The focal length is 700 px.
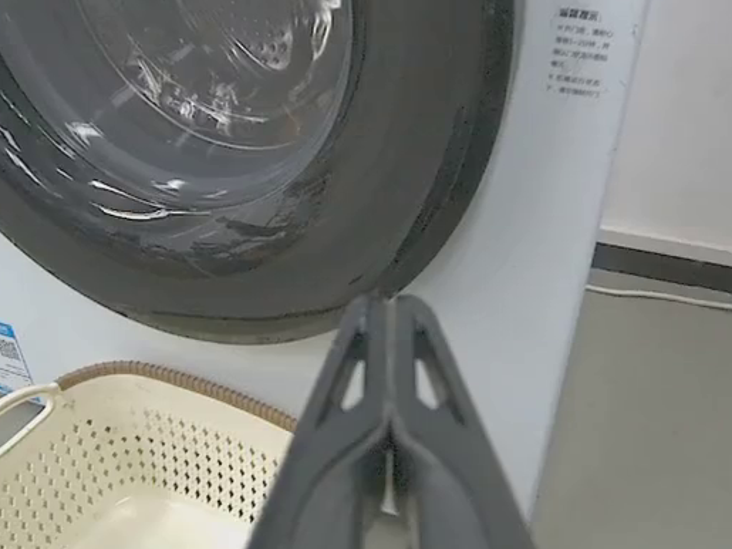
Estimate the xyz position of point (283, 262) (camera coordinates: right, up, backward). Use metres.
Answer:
(-0.057, 0.008, -0.483)

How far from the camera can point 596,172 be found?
1.339ft

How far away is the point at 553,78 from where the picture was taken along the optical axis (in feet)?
1.275

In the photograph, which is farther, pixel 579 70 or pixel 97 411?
pixel 97 411

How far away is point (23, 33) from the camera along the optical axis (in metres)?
0.532

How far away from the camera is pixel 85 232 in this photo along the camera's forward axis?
1.791 ft

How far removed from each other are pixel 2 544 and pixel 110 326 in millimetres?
205

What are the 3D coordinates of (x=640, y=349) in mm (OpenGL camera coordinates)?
(360, -98, -910)

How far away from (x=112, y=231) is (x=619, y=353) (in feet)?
2.138

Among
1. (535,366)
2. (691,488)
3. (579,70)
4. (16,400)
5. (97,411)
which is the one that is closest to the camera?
(579,70)

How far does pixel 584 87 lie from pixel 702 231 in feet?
2.238

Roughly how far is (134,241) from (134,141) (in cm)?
9.0

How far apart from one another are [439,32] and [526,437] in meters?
0.322

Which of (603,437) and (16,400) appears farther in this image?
(603,437)

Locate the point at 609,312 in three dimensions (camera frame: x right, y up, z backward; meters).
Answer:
(0.341, -0.053, -0.974)

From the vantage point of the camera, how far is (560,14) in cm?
37.0

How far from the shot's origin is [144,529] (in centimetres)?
67.4

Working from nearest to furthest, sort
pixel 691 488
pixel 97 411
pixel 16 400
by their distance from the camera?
pixel 16 400 < pixel 97 411 < pixel 691 488

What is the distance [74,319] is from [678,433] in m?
0.660

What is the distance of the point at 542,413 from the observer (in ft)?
1.713

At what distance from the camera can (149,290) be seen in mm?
545

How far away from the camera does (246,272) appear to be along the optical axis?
1.634 ft
